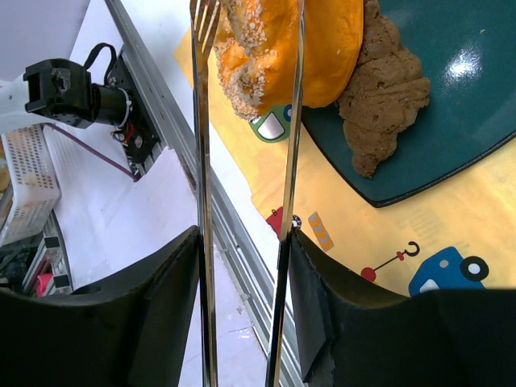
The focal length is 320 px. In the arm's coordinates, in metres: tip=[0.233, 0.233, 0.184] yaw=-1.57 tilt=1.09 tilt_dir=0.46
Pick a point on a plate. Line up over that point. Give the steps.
Plate: at (459, 113)
Spot straight below the gripper: (373, 222)
Error right in the image ≈ 0.069 m
Error up in the image ≈ 0.082 m
Image right, in the arm's axes = (cos(yaw), sin(yaw)) = (cos(-1.57), sin(-1.57)) = (0.001, -1.000)
Image up, in the arm's axes = (-sin(yaw), cos(yaw)) = (1.000, 0.001)
Move = error right · image right + error up · image up = 0.069 · (0.001, -1.000) + 0.082 · (1.000, 0.001) = (0.082, -0.069) m
Goal = tip + move = (0.233, 0.233) + (0.082, -0.069) = (0.315, 0.164) m
Distance to move = √(0.082² + (-0.069)²) = 0.107 m
Lined up to begin with (within 0.02 m)? 0.107 ≥ 0.02, so no
